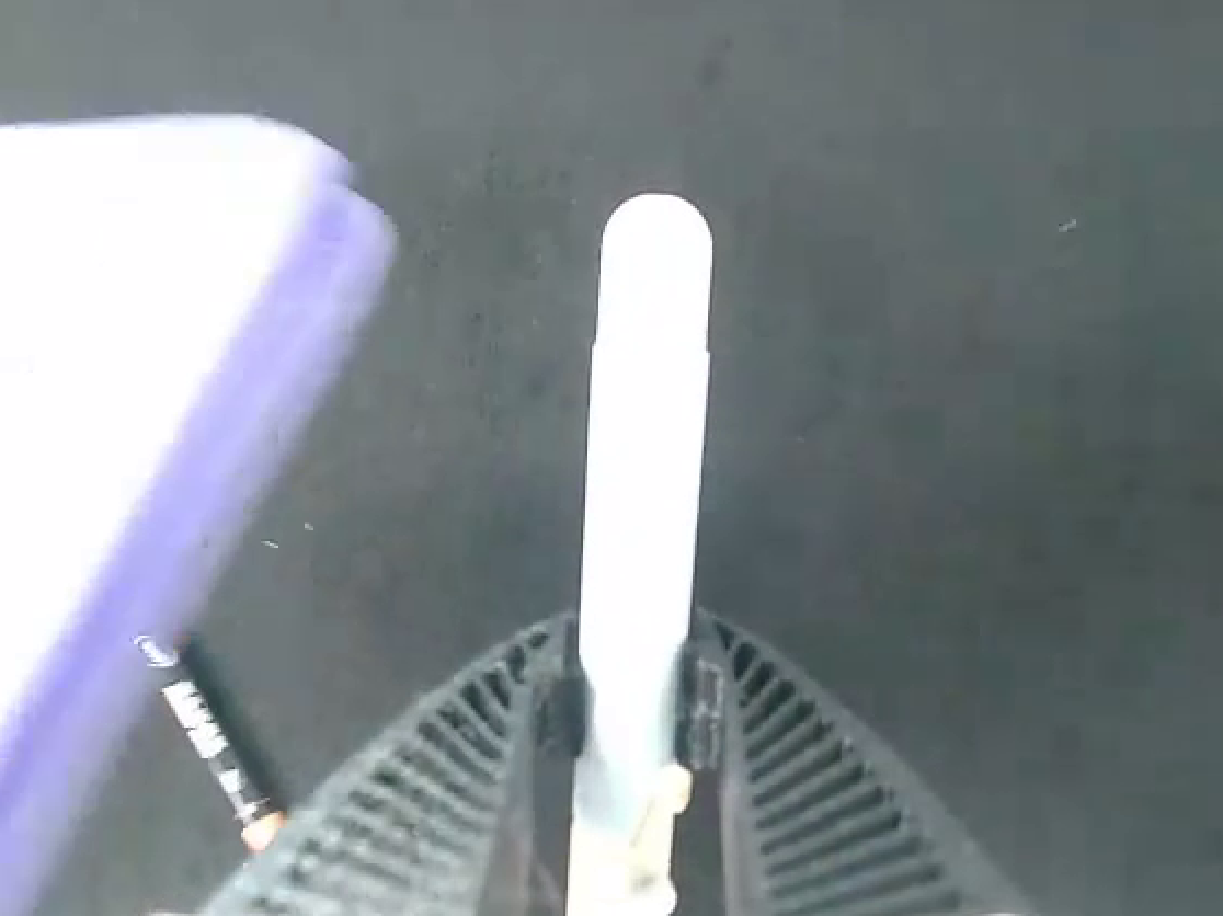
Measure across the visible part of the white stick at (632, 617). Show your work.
True span: about 1.5 cm
Endpoints: (579, 615), (689, 620)
Span in the image = sqrt((689 - 579)^2 + (620 - 615)^2) = 110 px
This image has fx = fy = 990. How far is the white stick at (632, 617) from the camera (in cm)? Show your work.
Distance from the camera = focal length * true span / span in the image = 990 * 1.5 / 110 = 13.5 cm
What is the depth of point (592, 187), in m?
0.305
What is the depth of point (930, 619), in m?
0.277
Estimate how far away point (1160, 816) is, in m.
0.262
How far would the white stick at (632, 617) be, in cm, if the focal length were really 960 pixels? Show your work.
Distance from the camera = focal length * true span / span in the image = 960 * 1.5 / 110 = 13.1 cm
